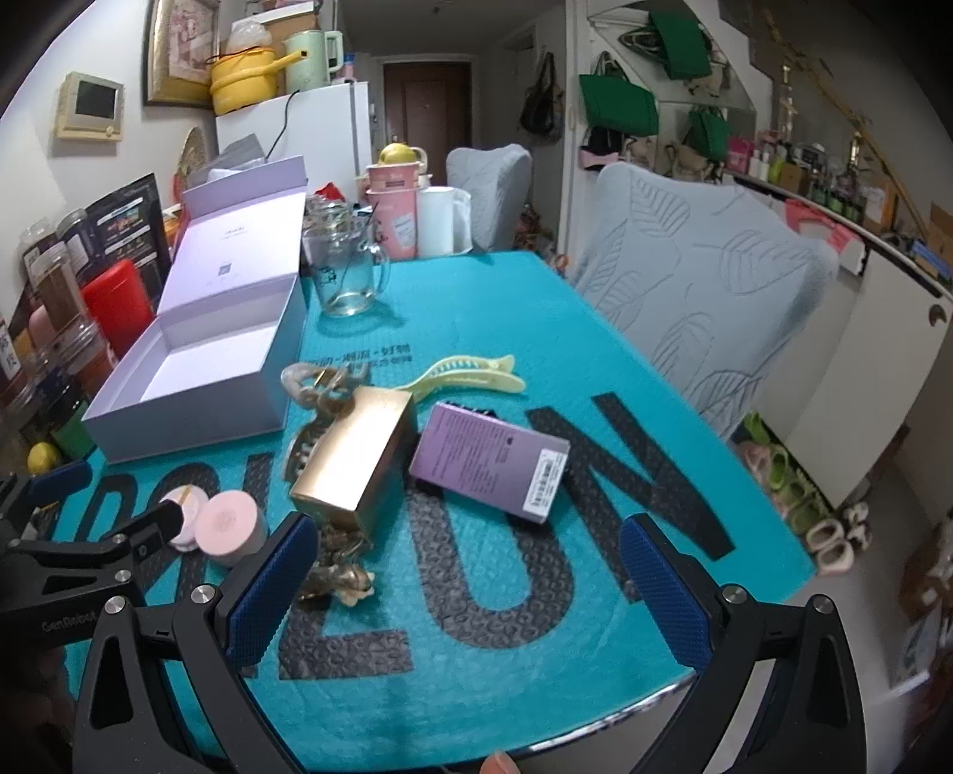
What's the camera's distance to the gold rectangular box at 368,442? The gold rectangular box at 368,442 is at a depth of 21.4 cm.
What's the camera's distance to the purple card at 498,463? The purple card at 498,463 is at a depth of 21.4 cm.
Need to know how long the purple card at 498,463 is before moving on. The true length of the purple card at 498,463, not its pixel size, is 8.9 cm.
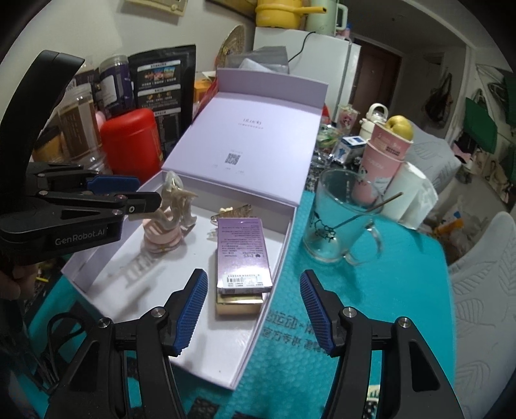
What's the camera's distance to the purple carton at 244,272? The purple carton at 244,272 is at a depth of 17.7 cm.
